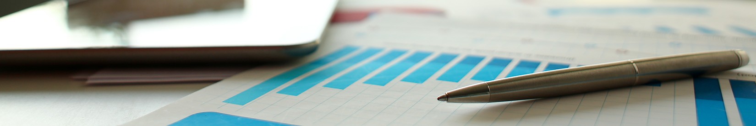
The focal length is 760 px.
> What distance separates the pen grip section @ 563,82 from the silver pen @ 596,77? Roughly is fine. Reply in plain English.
Looks like 17 millimetres.
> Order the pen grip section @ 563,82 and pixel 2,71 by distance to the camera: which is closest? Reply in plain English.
The pen grip section @ 563,82 is closer to the camera.
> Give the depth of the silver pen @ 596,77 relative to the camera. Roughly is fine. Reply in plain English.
Looks like 320 millimetres.
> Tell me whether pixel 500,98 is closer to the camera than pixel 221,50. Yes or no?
yes
